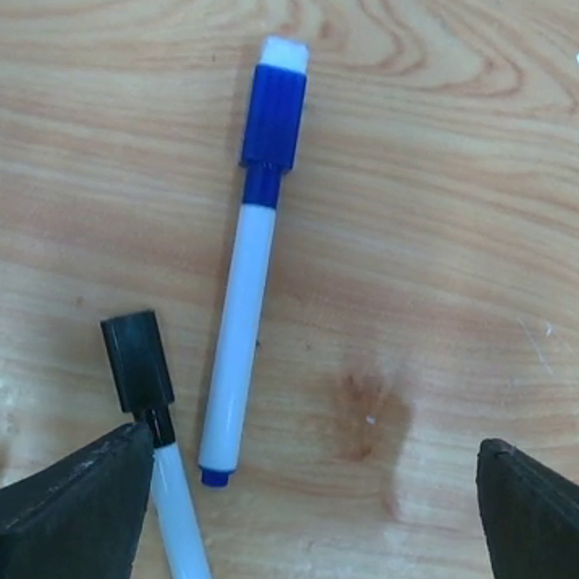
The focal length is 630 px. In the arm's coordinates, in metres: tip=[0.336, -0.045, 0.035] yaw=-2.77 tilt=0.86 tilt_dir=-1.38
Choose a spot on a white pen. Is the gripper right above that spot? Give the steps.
White pen: at (278, 84)
Spot straight below the gripper: (296, 434)
Error right in the image ≈ -0.009 m
Error up in the image ≈ 0.086 m
Image right, in the arm's axes = (cos(yaw), sin(yaw)) = (cos(-2.77), sin(-2.77)) = (-0.932, -0.363)
Image up, in the arm's axes = (-sin(yaw), cos(yaw)) = (0.363, -0.932)
Move = error right × image right + error up × image up = -0.009 × (-0.932, -0.363) + 0.086 × (0.363, -0.932) = (0.040, -0.077) m
Goal = tip + move = (0.336, -0.045) + (0.040, -0.077) = (0.376, -0.122) m
Distance to move = √(0.040² + (-0.077)²) = 0.087 m
Lined up (within 0.02 m)? 0.087 ≥ 0.02, so no
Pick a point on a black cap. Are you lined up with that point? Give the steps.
Black cap: at (138, 367)
Spot straight below the gripper: (296, 434)
Error right in the image ≈ -0.040 m
Error up in the image ≈ 0.018 m
Image right, in the arm's axes = (cos(yaw), sin(yaw)) = (cos(-2.77), sin(-2.77)) = (-0.932, -0.363)
Image up, in the arm's axes = (-sin(yaw), cos(yaw)) = (0.363, -0.932)
Move = error right × image right + error up × image up = -0.040 × (-0.932, -0.363) + 0.018 × (0.363, -0.932) = (0.044, -0.002) m
Goal = tip + move = (0.336, -0.045) + (0.044, -0.002) = (0.380, -0.047) m
Distance to move = √(0.044² + (-0.002)²) = 0.044 m
Lined up (within 0.02 m)? 0.044 ≥ 0.02, so no
